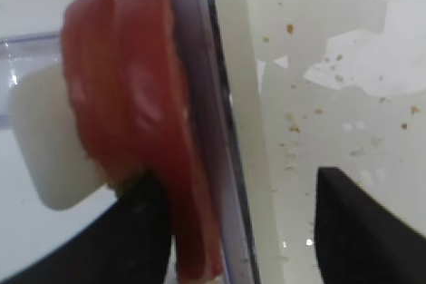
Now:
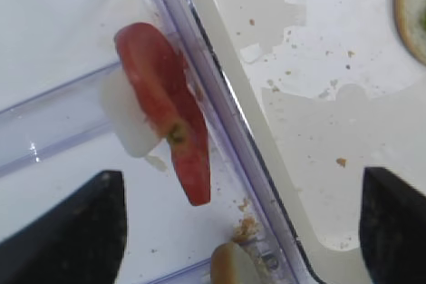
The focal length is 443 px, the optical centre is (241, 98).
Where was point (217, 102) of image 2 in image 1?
[207, 126]
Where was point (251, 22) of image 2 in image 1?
[289, 28]
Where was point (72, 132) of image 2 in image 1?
out of view
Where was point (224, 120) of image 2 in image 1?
[211, 151]
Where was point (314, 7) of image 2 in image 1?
[386, 33]
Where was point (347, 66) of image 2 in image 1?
[404, 125]
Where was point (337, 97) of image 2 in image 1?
[374, 160]
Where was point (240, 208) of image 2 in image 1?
hidden
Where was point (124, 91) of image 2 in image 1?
[58, 107]
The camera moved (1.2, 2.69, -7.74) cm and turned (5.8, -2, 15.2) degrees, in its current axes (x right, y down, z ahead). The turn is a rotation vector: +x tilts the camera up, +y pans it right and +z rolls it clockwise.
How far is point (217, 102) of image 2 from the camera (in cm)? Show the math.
Same point in image 1: (207, 126)
Lens distortion: small
Corrected for the turn = (207, 126) rotated by (-5.8, 2, -15.2) degrees = (237, 177)
Parallax in y = 177 - 102 = 75 px
Pixels from centre = 177 - 98 = 79 px
Depth = (focal length * move down - pixels from centre * move ahead) / parallax = (443 * 2.69 - 79 * (-7.74)) / 75 = (1191.67 - (-611.46)) / 75 = 1803.13 / 75 = 24.0 cm
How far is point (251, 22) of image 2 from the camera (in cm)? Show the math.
Same point in image 1: (289, 28)
Lens distortion: small
Corrected for the turn = (289, 28) rotated by (-5.8, 2, -15.2) degrees = (290, 61)
Parallax in x = 290 - 251 = 39 px
Pixels from centre = 290 - 241 = 49 px
Depth = (focal length * move right - pixels from centre * move ahead) / parallax = (443 * 1.2 - 49 * (-7.74)) / 39 = (531.6 - (-379.26)) / 39 = 910.86 / 39 = 23.4 cm
